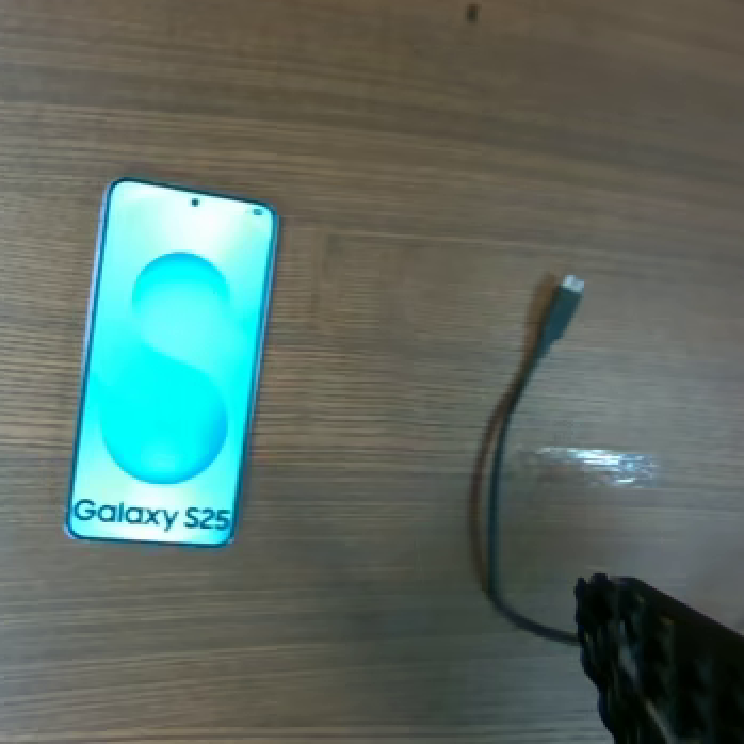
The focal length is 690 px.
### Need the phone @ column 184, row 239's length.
144 mm

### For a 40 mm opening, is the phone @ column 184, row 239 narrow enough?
no

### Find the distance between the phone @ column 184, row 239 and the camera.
278 mm

